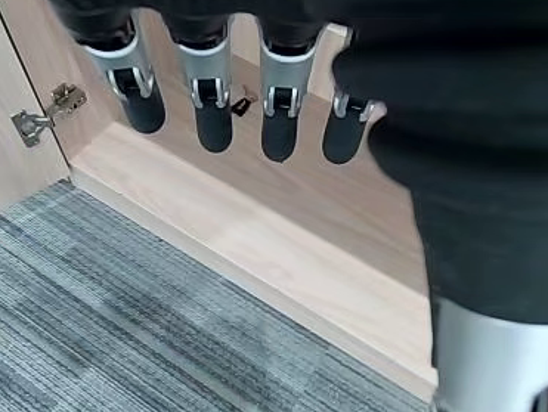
- What distance is the surface at (214, 291) from the camera at, in mm? Roughly is fine. Number only.
= 610
- Is the surface at (408, 364) less than 400 mm out from the lens? Return a boolean.
= false
- camera to the surface at (271, 133) distance pls
In mm, please. Roughly is fine. Number only.
= 191
- If I'm looking through this camera, how far away is the surface at (90, 344), in mm? Roughly is fine. Number only.
= 557
- What's the camera depth reading for the surface at (272, 228), in mm? Roughly is fine. Number only.
= 602
